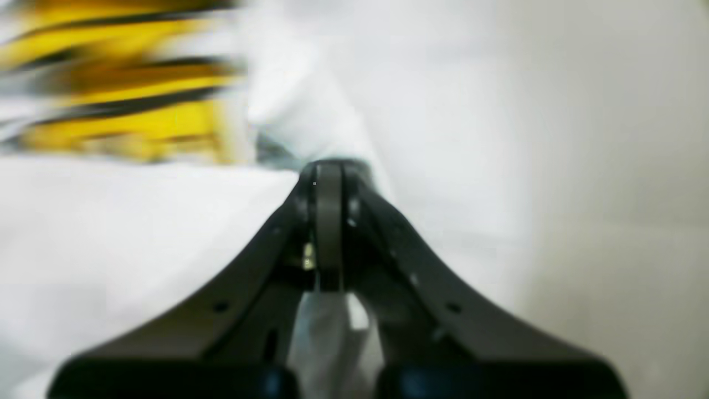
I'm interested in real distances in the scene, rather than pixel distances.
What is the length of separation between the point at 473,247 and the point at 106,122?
0.546ft

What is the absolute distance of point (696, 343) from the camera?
16.2 cm

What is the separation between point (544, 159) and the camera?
0.502 feet

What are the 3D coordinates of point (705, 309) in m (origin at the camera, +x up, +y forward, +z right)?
(-0.061, 0.164, 0.195)

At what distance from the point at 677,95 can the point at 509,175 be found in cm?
12.0

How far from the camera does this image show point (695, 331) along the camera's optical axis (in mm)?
162

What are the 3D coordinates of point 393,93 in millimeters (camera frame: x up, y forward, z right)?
(50, 142, 18)

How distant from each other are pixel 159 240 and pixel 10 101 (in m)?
0.081

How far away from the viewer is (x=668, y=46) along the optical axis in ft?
0.562

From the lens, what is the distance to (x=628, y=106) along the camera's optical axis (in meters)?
0.164

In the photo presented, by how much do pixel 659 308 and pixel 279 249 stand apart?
20.4 cm

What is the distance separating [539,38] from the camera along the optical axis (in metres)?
0.157

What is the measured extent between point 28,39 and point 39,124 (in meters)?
0.035

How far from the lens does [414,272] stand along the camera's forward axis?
69 mm

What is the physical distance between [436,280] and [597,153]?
14.9cm

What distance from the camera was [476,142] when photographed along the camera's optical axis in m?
0.148

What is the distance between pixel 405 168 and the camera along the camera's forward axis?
0.141 meters

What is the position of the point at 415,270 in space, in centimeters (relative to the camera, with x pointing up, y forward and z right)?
(-1.6, 6.9, 1.4)
